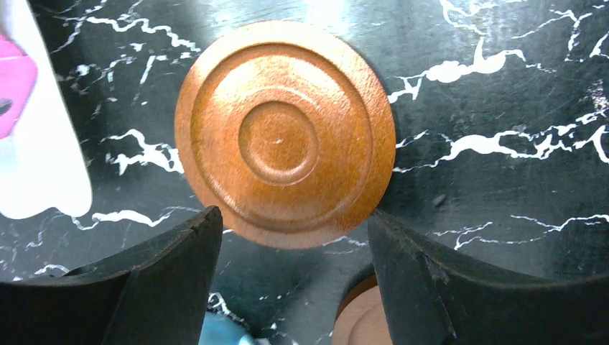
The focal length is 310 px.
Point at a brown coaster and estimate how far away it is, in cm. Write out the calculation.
Pixel: (286, 129)
Endpoints: (285, 21), (285, 247)
Apparent size = 247 − 21 = 226 px
Real size ≈ 10.8 cm
Depth = focal length × real size / apparent size = 310 × 10.8 / 226 = 14.8 cm
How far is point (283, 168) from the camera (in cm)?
15.4
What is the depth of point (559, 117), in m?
0.124
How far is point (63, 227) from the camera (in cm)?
22.6
